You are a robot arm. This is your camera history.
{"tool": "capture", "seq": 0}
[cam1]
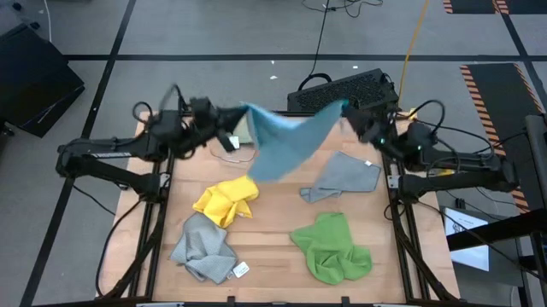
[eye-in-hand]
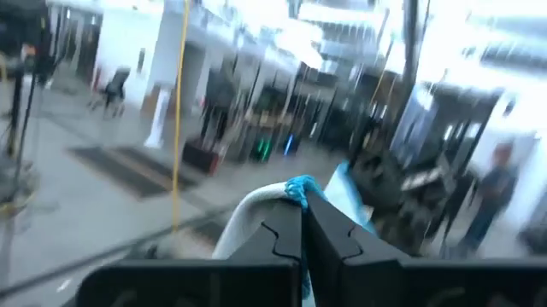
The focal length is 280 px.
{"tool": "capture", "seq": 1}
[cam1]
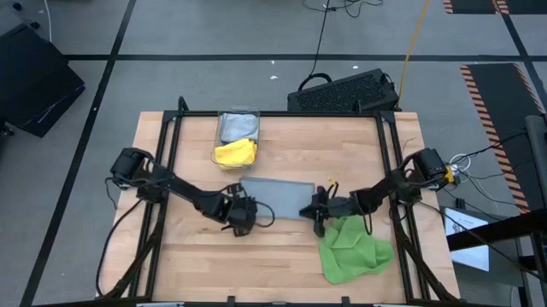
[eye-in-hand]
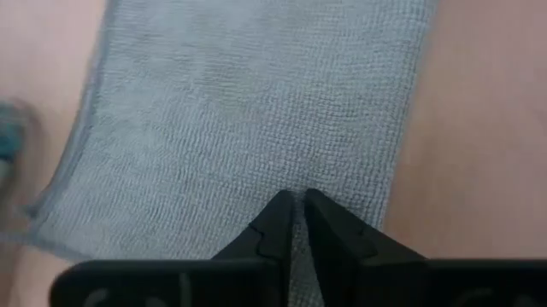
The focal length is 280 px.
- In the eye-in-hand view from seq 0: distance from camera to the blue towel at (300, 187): 0.10 m
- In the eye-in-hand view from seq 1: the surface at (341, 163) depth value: 0.10 m
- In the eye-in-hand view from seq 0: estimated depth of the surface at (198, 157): 3.94 m
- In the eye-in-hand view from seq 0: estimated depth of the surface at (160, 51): 5.01 m
